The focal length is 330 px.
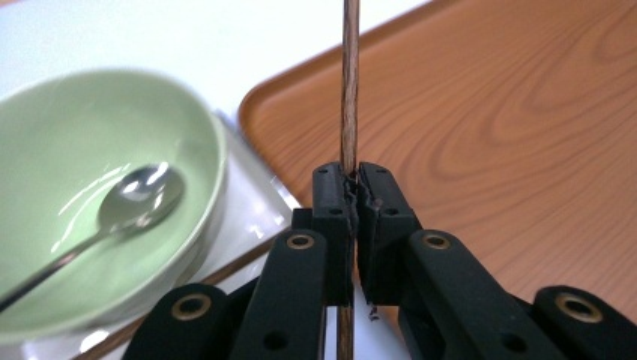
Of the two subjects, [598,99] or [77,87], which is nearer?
[77,87]

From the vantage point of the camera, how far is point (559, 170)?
202mm

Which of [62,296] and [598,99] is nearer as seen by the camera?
[62,296]

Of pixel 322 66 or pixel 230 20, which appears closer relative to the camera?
pixel 322 66

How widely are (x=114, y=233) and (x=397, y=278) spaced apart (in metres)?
0.15

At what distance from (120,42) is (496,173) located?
11.84 inches

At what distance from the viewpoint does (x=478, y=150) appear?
0.21 meters

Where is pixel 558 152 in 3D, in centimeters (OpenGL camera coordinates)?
(15.5, 1.8, -20.9)

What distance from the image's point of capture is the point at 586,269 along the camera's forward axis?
0.17m

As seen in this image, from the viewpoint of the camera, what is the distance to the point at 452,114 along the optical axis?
22.4 centimetres

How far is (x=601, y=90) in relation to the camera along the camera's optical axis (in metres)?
0.24

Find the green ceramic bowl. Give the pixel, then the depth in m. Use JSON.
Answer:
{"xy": [96, 135], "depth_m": 0.174}

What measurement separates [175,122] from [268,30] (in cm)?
14.5

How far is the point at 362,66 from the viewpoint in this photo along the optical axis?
248 mm

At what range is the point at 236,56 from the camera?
0.26 meters

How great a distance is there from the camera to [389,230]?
0.262 ft

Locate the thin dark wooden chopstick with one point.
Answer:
(349, 90)

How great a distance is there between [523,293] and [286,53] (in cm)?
22.7

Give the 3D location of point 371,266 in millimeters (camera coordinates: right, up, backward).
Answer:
(14, -22, -83)
